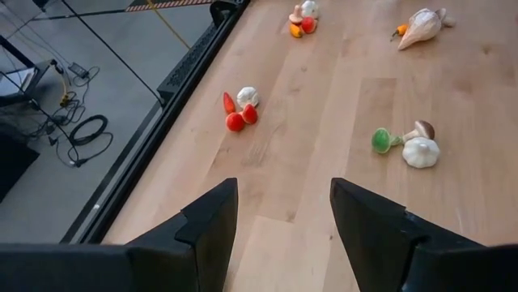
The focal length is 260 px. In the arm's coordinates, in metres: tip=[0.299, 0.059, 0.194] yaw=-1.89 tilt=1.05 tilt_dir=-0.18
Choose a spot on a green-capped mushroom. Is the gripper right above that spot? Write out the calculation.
Green-capped mushroom: pixel (382, 141)
Spot straight below the gripper: (320, 291)
Gap right in the picture: about 0.097 m
Gap up in the picture: about 0.152 m
Picture right, in the arm's axes = (cos(yaw), sin(yaw)) = (cos(-1.89), sin(-1.89)) = (-0.314, -0.949)
Picture up, in the arm's axes = (-sin(yaw), cos(yaw)) = (0.949, -0.314)
Move = gap right * picture right + gap up * picture up = 0.097 * (-0.314, -0.949) + 0.152 * (0.949, -0.314) = (0.114, -0.140) m
New position = tip + move = (0.299, 0.059) + (0.114, -0.140) = (0.413, -0.081) m
Distance to move = sqrt(0.114^2 + (-0.140)^2) = 0.181 m
Lined up (within 0.02 m)? 0.181 >= 0.02, so no
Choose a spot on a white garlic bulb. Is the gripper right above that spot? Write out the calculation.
White garlic bulb: pixel (247, 96)
Spot straight below the gripper: (320, 291)
Gap right in the picture: about -0.075 m
Gap up in the picture: about 0.275 m
Picture right, in the arm's axes = (cos(yaw), sin(yaw)) = (cos(-1.89), sin(-1.89)) = (-0.314, -0.949)
Picture up, in the arm's axes = (-sin(yaw), cos(yaw)) = (0.949, -0.314)
Move = gap right * picture right + gap up * picture up = -0.075 * (-0.314, -0.949) + 0.275 * (0.949, -0.314) = (0.285, -0.015) m
New position = tip + move = (0.299, 0.059) + (0.285, -0.015) = (0.584, 0.044) m
Distance to move = sqrt(0.285^2 + (-0.015)^2) = 0.285 m
Lined up (within 0.02 m)? 0.285 >= 0.02, so no
